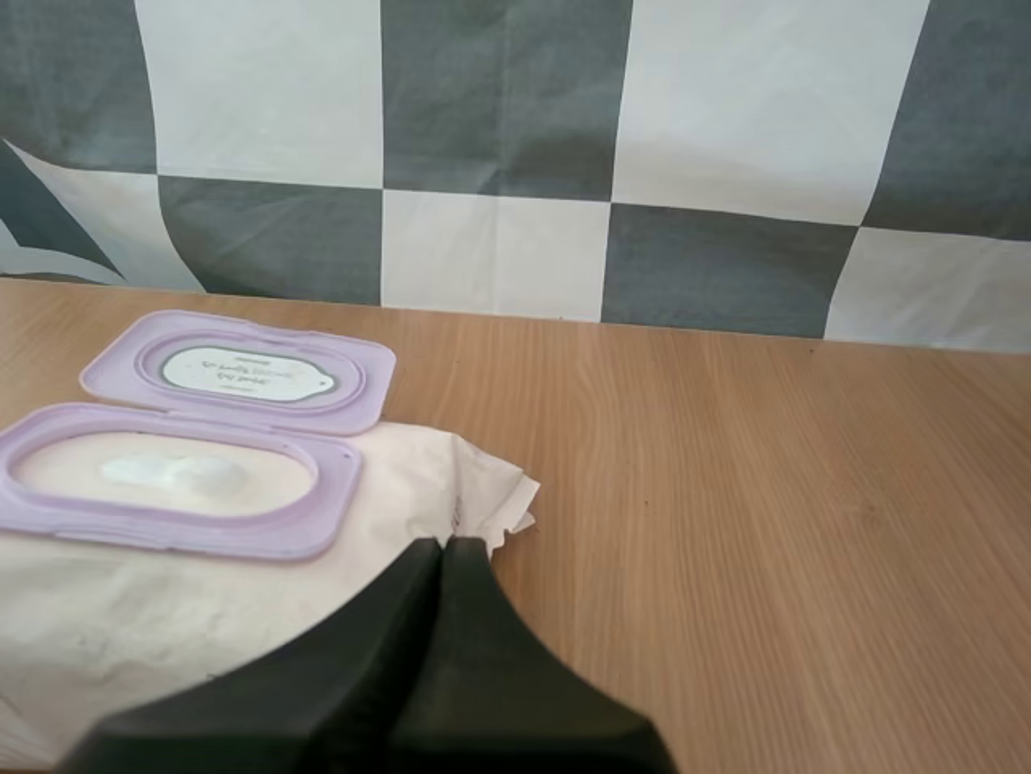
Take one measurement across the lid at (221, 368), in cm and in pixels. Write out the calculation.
Actual size ~ 10.9 cm
Edges: (106, 350), (385, 395)
Size in pixels = sqrt((385 - 106)**2 + (395 - 350)**2) = 283 px
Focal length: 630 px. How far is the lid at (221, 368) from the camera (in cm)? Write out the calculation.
Depth = focal length * actual size / size in pixels = 630 * 10.9 / 283 = 24.3 cm
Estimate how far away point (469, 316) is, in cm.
43.6
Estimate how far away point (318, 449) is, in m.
0.220
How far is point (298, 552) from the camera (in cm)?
17.6
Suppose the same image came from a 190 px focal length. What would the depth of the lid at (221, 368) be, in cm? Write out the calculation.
Depth = focal length * actual size / size in pixels = 190 * 10.9 / 283 = 7.3 cm
